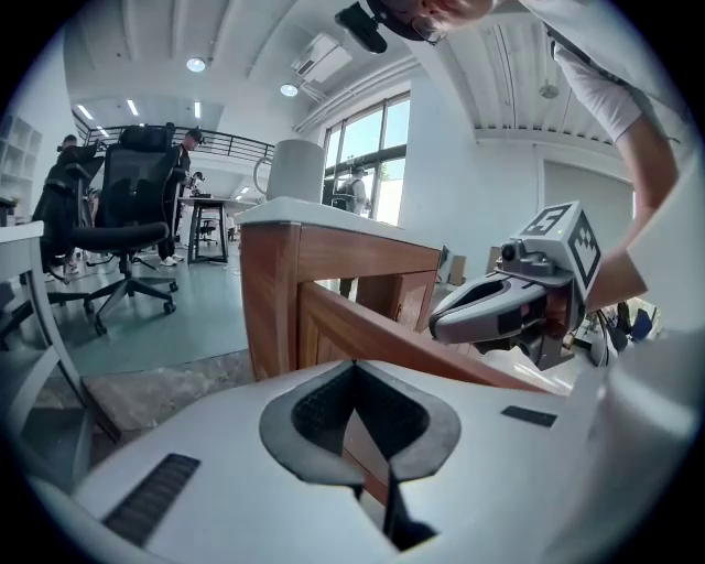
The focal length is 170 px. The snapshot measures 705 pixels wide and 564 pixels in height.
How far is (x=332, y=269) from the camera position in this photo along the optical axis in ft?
0.844

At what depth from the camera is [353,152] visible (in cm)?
439.8

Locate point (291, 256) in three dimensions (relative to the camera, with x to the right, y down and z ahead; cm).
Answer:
(-7.7, -2.8, 20.4)

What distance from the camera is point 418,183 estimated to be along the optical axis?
9.520 feet

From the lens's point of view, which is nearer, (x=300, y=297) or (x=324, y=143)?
(x=300, y=297)

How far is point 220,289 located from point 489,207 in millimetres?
3618

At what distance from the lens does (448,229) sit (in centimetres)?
265.1

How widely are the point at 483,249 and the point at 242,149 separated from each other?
7606 mm

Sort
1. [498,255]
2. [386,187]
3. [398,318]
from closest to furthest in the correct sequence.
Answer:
[398,318] < [498,255] < [386,187]

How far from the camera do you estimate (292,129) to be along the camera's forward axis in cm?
522.7

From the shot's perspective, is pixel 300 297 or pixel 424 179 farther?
pixel 424 179

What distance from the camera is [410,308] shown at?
518mm

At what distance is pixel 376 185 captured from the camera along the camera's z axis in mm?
3899

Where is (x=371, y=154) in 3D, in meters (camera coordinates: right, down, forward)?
(0.521, -3.337, 3.892)

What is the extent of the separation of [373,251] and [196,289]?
1440 mm

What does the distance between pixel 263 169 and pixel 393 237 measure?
271.47 inches

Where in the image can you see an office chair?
(120, 219)

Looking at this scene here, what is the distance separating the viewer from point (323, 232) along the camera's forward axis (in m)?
0.230
